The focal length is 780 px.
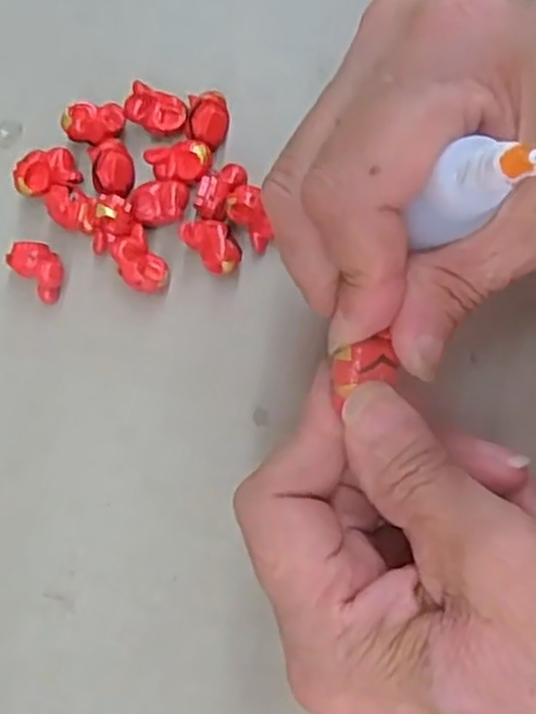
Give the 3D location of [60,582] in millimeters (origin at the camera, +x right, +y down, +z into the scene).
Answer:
(-63, 69, 237)

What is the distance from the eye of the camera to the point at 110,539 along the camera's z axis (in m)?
0.239

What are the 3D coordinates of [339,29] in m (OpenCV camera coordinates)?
(0.026, -0.117, 0.279)

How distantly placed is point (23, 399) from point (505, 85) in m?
0.172

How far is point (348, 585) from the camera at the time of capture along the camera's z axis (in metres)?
0.171

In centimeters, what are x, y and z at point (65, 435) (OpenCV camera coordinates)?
(-6.5, 2.5, 24.9)

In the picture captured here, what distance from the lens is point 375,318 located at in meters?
0.184

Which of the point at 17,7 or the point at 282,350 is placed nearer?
the point at 282,350

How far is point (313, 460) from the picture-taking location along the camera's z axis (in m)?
0.188

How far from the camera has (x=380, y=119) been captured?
16.2cm

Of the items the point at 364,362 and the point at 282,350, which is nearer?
the point at 364,362

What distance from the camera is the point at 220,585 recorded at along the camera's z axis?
23.5cm

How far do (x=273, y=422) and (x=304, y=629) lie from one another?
0.086m

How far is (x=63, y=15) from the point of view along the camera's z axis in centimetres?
28.5

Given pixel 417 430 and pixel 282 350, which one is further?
pixel 282 350

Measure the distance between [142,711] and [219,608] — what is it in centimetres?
3.7

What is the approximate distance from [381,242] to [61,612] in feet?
0.487

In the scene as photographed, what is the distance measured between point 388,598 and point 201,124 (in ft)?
0.540

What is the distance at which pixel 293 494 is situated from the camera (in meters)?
0.183

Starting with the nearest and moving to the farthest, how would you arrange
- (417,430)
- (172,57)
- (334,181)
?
1. (334,181)
2. (417,430)
3. (172,57)

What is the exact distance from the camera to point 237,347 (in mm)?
254

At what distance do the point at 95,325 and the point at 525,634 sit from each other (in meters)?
0.163

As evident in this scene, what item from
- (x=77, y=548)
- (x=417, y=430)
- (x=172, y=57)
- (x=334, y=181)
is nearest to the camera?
(x=334, y=181)
